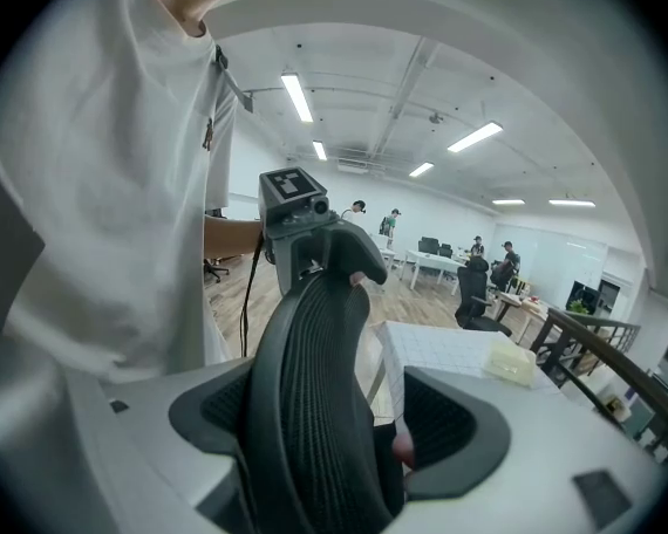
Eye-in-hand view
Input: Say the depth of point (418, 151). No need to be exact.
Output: About 4.4 m
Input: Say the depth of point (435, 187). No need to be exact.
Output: About 5.2 m
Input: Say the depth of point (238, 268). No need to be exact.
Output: About 3.4 m
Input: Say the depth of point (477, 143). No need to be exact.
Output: About 3.0 m
